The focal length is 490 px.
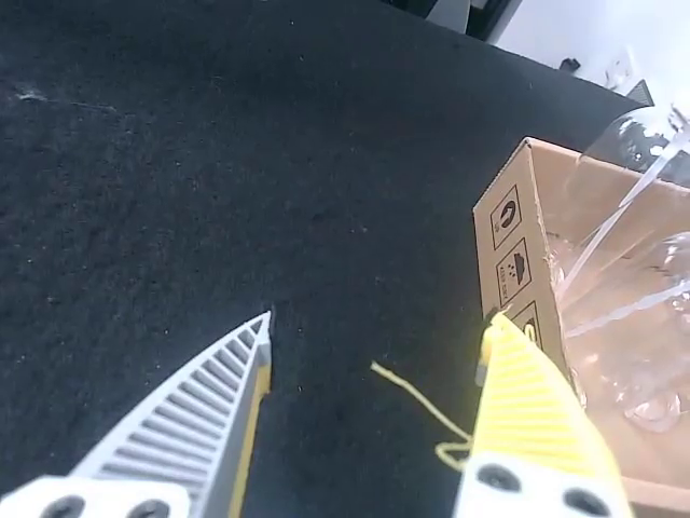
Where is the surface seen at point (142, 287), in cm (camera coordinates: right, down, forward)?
(-7.5, 1.4, 19.6)

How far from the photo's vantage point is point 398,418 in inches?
7.49

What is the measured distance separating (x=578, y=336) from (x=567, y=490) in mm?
181

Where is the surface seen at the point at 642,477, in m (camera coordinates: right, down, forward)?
(0.126, 0.091, 0.198)

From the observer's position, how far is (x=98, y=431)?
16.2 cm

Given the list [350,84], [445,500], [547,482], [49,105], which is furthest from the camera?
[350,84]

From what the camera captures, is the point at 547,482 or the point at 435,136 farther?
the point at 435,136

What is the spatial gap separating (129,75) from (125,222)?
103mm

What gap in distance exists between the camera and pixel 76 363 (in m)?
0.17

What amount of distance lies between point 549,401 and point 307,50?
287 mm

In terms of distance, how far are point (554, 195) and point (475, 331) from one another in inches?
3.12

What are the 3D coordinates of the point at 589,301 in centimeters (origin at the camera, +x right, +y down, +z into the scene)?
(13.0, 2.5, 24.9)

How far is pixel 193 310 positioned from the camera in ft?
0.64

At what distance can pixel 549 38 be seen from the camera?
140.1cm

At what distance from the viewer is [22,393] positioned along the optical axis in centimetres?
16.3

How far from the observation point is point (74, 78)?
25.6 cm

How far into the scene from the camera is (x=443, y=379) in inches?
8.07

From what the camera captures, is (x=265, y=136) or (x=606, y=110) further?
(x=606, y=110)

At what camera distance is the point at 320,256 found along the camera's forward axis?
0.746ft

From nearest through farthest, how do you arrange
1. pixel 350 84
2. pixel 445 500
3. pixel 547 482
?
pixel 547 482, pixel 445 500, pixel 350 84

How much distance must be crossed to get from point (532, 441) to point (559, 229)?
0.643ft

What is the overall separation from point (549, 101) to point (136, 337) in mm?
329

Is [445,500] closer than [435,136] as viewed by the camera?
Yes
